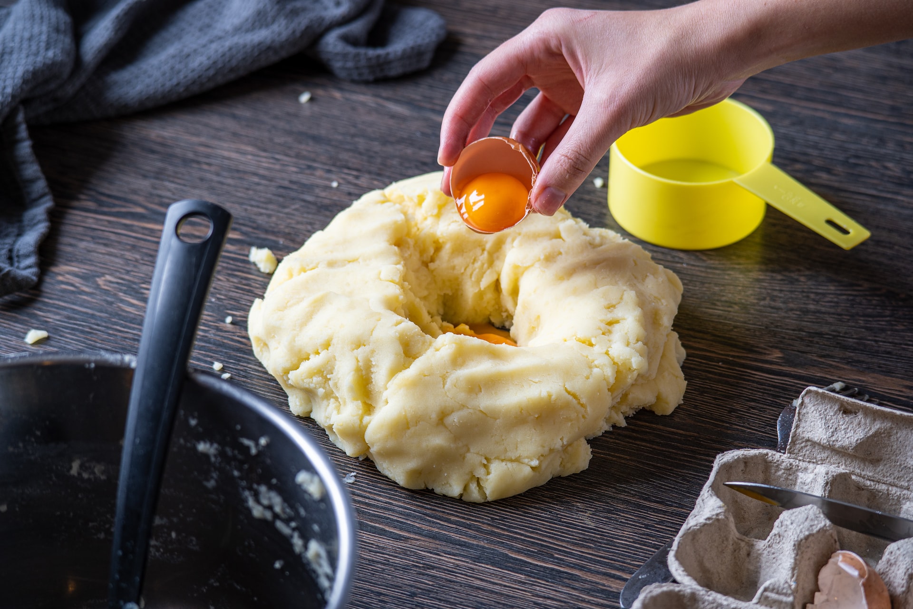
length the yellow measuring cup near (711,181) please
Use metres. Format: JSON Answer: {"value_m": 0.146}
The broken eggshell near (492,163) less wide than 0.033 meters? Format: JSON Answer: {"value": false}
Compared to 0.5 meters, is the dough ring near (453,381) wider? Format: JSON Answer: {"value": false}
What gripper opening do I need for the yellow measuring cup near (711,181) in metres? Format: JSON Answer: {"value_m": 0.082}
